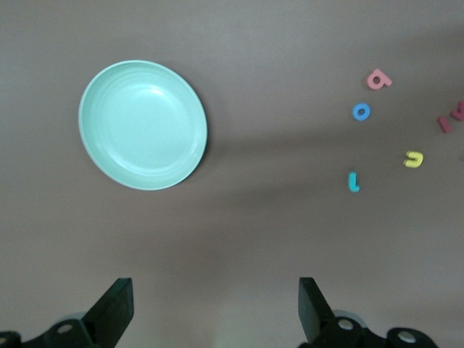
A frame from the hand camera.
In the eye-in-hand camera, the up/down gap between the gripper's aim and the round mint-green plate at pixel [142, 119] is 12.9 centimeters up.
The estimated depth of the round mint-green plate from the camera is 44.2 centimeters.
